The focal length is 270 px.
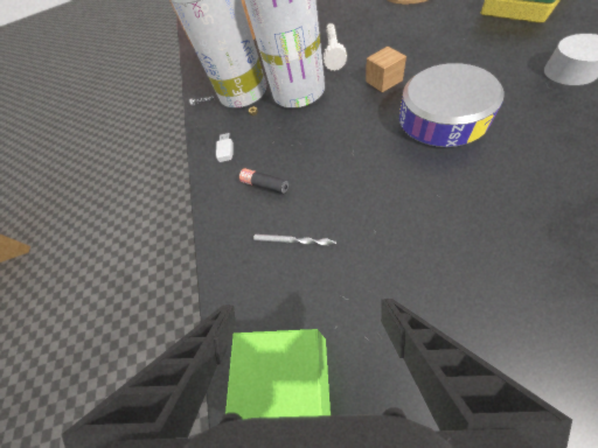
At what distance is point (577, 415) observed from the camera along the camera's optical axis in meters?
0.152

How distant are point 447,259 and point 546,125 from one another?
17.2 cm

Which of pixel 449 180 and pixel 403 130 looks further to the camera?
pixel 403 130

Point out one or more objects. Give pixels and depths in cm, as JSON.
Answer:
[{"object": "block", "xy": [384, 69], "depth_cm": 29.0}, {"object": "USB stick", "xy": [224, 147], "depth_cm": 30.5}, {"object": "can", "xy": [450, 104], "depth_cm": 23.9}, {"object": "battery", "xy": [264, 181], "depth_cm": 26.3}, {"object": "cube", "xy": [278, 375], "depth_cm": 14.4}]

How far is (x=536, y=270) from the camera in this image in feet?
0.632

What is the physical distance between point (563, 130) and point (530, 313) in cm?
18.1

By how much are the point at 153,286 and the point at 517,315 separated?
1.248 meters

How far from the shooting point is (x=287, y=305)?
0.698 feet

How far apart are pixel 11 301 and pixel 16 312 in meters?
0.081

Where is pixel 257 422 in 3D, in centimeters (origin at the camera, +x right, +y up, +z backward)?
(-0.8, -3.8, -5.1)

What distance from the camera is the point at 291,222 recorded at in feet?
0.820

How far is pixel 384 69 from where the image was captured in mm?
290

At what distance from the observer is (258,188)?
0.277 metres

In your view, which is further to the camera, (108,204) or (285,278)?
(108,204)

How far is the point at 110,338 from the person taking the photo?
1.064 meters

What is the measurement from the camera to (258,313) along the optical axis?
0.701ft

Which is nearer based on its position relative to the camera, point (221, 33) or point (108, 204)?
point (221, 33)

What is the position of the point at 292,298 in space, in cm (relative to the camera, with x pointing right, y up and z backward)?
(-0.5, -5.9, -21.5)
